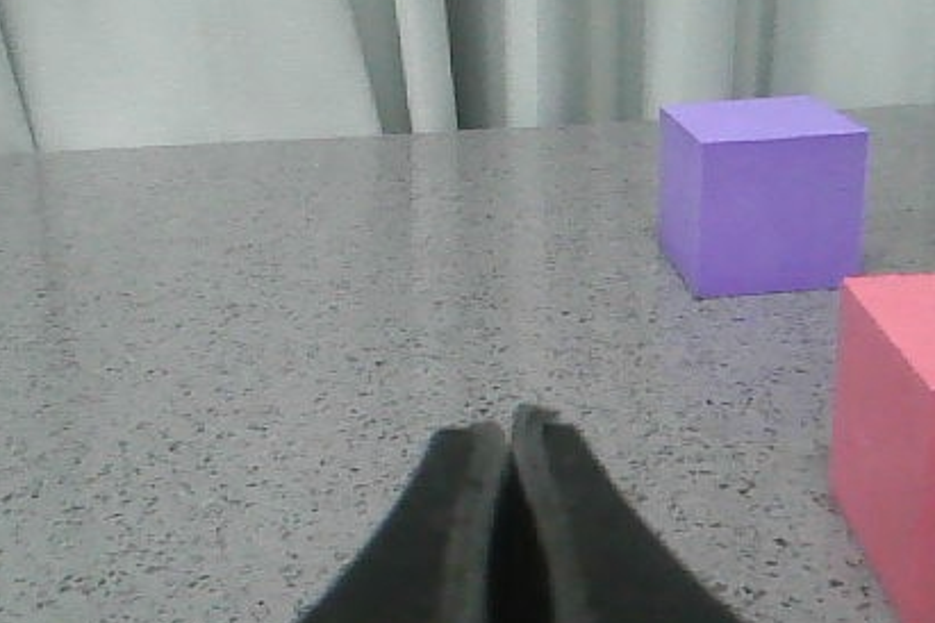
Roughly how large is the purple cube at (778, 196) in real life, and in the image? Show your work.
Physical size ≈ 7.8 cm
Edges: (660, 196), (863, 196)
Apparent size = 863 − 660 = 203 px
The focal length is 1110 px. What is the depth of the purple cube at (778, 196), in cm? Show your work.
Distance from the camera = focal length × physical size ÷ apparent size = 1110 × 7.8 ÷ 203 = 42.7 cm
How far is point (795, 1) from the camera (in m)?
0.68
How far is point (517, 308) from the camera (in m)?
0.41
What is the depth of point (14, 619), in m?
0.26
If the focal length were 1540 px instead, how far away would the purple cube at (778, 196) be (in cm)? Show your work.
Distance from the camera = focal length × physical size ÷ apparent size = 1540 × 7.8 ÷ 203 = 59.2 cm
